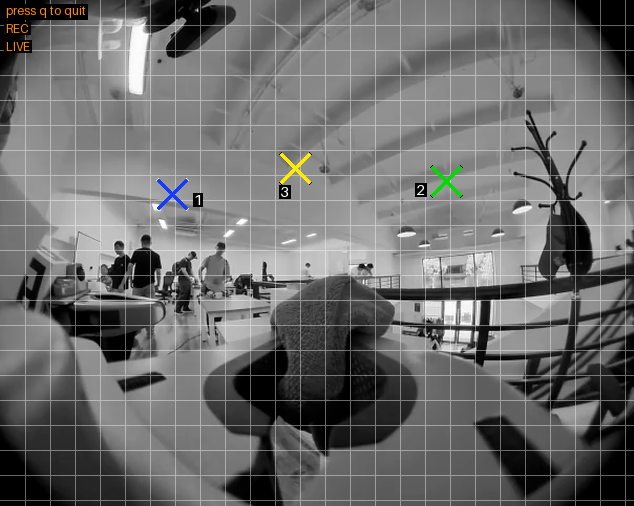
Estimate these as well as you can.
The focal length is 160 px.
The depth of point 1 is 1.9 meters.
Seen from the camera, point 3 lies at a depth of 3.4 meters.
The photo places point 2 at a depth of 3.2 meters.
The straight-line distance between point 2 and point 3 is 3.9 meters.
